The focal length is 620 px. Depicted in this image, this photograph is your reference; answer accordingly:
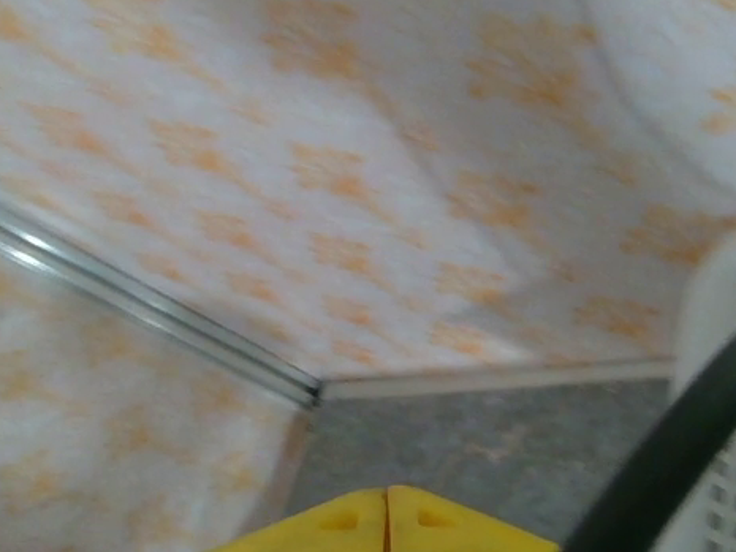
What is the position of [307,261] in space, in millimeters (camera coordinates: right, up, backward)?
(-45, 10, -465)

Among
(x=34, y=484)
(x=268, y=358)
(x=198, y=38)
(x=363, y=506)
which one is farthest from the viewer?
(x=268, y=358)

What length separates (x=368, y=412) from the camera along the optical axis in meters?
0.60

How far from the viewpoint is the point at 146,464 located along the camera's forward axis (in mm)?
629

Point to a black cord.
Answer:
(668, 449)

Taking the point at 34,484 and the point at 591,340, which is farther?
the point at 34,484

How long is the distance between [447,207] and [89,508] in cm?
47.5

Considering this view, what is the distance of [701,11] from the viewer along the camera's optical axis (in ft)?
0.66

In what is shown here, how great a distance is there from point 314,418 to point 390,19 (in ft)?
1.62

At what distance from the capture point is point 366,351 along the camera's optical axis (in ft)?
1.94

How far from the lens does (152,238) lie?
0.52m

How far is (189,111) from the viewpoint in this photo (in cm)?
34.8

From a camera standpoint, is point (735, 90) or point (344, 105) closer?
point (735, 90)

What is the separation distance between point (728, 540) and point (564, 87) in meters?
0.18

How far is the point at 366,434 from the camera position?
580 mm

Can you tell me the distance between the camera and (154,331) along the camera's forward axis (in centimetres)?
65.4

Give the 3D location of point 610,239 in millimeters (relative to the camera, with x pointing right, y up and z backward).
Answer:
(126, 19, -319)
